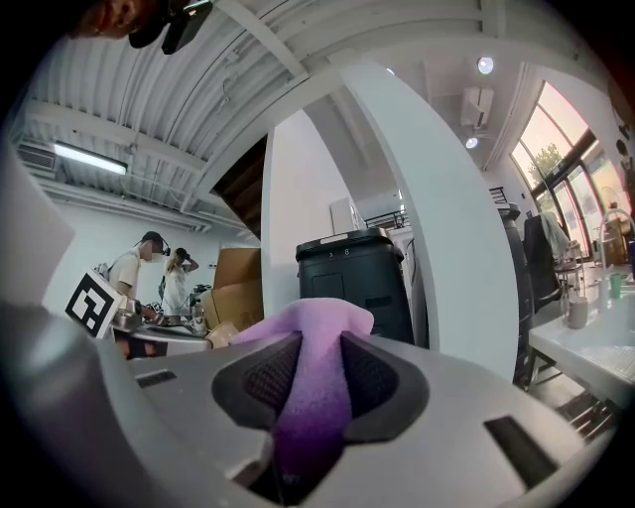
<question>Estimate depth: the purple cloth at (x=315, y=321). A rough figure will do.</question>
<answer>Roughly 0.1 m from the viewpoint.</answer>
<question>What is the distance between the camera and the spot at (x=301, y=224)? A rough figure will do.</question>
<answer>1.2 m from the camera.</answer>
<question>I need to know which of the spot at (x=388, y=186) and the spot at (x=235, y=304) is farther from the camera.</question>
<answer>That would be the spot at (x=388, y=186).</answer>
<question>Which is farther from the spot the photo was taken from, the spot at (x=312, y=189) or the spot at (x=239, y=188)?</question>
<answer>Looks like the spot at (x=239, y=188).</answer>
<question>How far does the spot at (x=328, y=336) lie from the point of view of this shot? A rough figure will do.</question>
<answer>Roughly 0.1 m.</answer>
<question>Let me know whether the spot at (x=340, y=219) is farther from the camera than 4 m. Write 1 for yes and 0 for no.</question>
<answer>0</answer>
<question>Between the spot at (x=312, y=189) and the purple cloth at (x=315, y=321), how far is it? A rough figure will do.</question>
<answer>About 1.6 m, straight-line.</answer>
